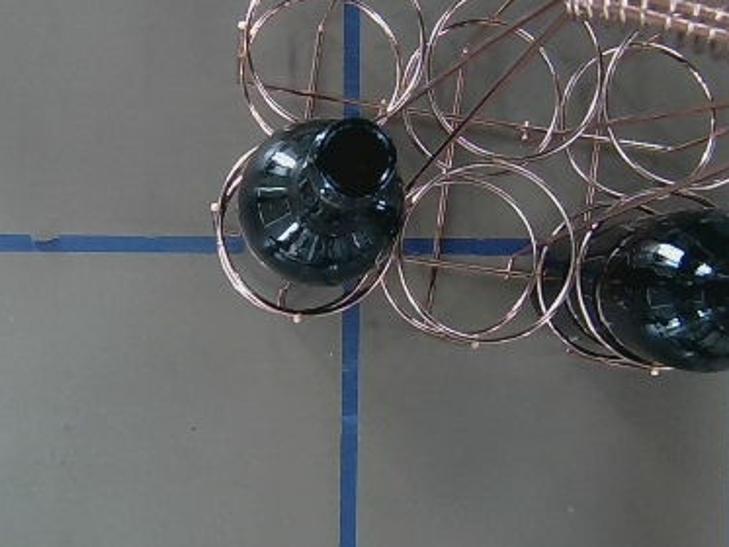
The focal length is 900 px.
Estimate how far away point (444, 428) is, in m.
0.538
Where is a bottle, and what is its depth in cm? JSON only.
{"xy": [323, 186], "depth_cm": 28.6}
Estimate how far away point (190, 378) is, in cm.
53.4
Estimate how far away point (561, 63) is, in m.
0.544
